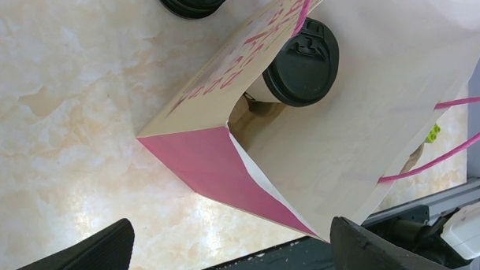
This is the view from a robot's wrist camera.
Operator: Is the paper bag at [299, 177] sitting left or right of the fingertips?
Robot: Right
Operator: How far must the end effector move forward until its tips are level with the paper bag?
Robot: 0.122 m
